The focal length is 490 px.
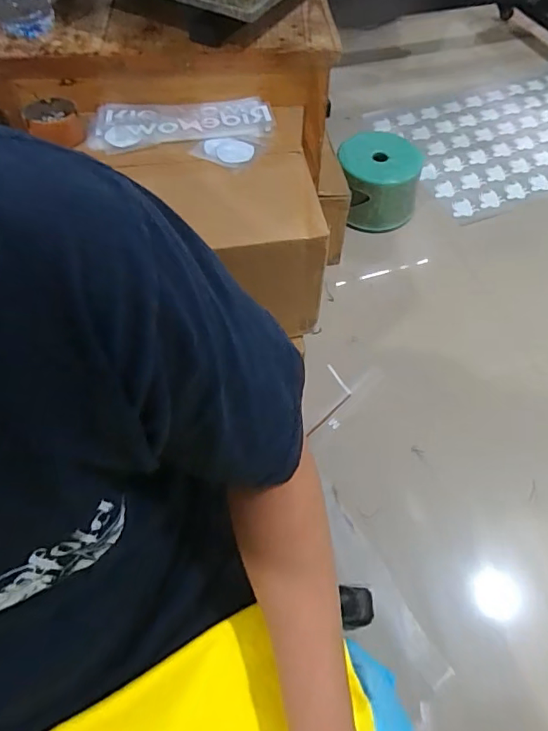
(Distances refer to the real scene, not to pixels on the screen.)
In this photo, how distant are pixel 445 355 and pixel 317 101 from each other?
0.719 m

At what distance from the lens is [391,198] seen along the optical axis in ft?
4.218

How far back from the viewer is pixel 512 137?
1618mm

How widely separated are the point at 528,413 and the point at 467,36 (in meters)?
2.033

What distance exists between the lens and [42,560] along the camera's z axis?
0.880 feet

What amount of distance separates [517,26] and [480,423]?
2.021 metres

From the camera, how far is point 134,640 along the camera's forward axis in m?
0.436

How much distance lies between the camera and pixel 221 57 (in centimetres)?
73.1

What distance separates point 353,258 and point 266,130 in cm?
69.3

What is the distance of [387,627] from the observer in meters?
0.945

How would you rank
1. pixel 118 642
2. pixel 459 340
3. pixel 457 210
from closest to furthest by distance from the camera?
1. pixel 118 642
2. pixel 459 340
3. pixel 457 210

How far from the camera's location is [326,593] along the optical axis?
1.315 ft

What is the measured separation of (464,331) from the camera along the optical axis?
1266 mm

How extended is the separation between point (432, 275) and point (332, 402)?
51.4 centimetres

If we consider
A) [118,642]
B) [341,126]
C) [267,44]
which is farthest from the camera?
[341,126]

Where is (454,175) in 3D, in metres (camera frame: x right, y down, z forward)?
(0.588, -0.627, 1.501)

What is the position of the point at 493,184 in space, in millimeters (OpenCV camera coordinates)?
(709, -593, 1489)

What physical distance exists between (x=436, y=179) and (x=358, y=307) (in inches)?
22.03

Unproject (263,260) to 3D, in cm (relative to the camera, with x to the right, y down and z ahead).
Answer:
(-1.5, -16.2, 70.9)

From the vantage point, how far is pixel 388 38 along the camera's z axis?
2249mm

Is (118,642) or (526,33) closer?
(118,642)

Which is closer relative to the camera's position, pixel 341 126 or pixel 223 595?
pixel 223 595

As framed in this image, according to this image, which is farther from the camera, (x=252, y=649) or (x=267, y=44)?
(x=267, y=44)
